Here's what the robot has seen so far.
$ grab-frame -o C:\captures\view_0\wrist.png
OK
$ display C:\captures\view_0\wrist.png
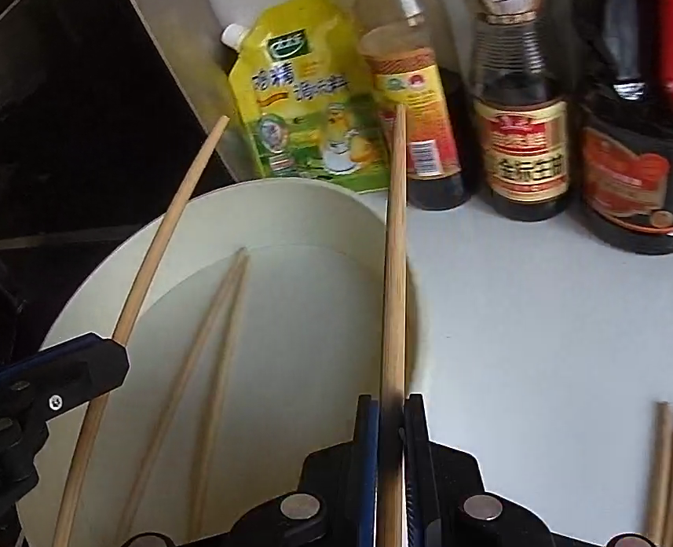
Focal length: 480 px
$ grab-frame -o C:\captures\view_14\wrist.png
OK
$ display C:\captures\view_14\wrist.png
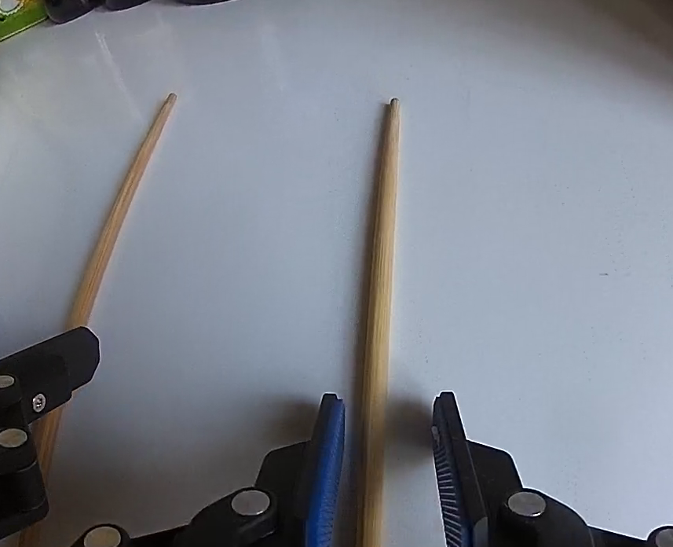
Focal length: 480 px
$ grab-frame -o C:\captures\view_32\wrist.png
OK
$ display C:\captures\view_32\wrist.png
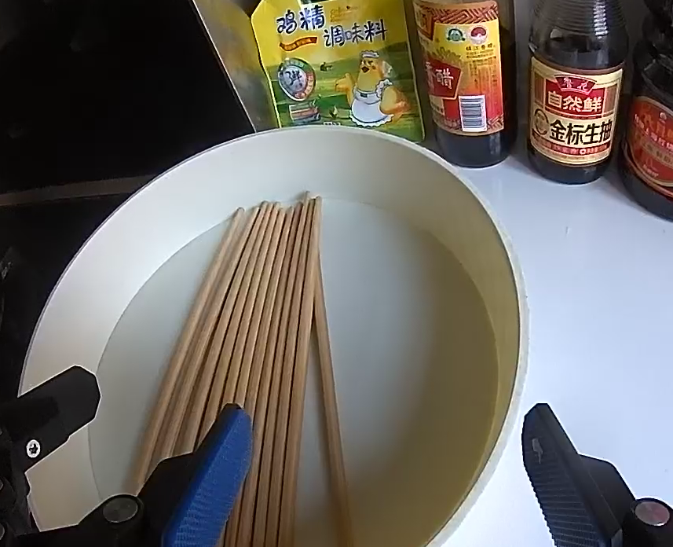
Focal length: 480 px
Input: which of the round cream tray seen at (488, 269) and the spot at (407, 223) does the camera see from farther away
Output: spot at (407, 223)
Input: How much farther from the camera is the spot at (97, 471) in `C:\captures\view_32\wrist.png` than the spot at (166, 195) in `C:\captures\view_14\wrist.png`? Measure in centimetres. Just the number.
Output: 7.6
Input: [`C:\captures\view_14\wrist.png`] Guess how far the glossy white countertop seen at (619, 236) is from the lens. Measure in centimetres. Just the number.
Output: 15.0
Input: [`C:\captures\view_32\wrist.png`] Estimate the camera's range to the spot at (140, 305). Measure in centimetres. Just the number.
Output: 33.2
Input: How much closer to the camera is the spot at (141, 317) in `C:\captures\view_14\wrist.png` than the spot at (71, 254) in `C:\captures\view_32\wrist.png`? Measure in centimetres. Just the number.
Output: 29.0
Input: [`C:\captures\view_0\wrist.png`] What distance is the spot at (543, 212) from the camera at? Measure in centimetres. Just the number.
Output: 32.3
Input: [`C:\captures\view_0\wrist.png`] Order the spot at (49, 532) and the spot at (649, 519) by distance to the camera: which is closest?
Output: spot at (649, 519)
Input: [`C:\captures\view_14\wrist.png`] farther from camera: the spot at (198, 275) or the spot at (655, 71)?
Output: spot at (655, 71)
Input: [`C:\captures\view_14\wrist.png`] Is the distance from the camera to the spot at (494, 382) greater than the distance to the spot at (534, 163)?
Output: no
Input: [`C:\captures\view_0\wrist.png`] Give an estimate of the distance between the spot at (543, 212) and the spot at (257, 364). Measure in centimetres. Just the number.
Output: 22.4
